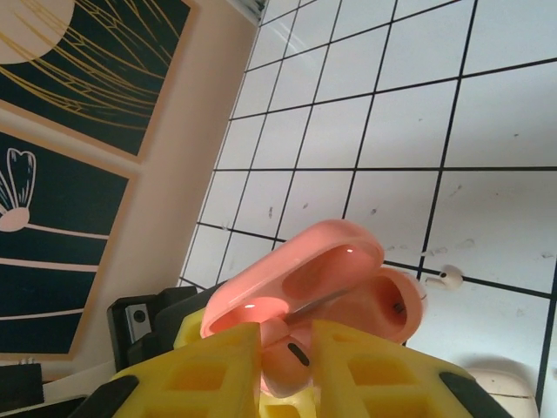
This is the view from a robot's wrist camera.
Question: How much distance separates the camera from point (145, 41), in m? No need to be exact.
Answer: 0.60 m

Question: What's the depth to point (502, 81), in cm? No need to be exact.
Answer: 32 cm

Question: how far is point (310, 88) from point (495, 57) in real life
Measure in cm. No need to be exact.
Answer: 24 cm

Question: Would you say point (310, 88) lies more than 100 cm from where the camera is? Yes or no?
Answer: no

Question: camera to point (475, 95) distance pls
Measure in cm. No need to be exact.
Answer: 33 cm

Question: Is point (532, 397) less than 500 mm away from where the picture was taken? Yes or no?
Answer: yes

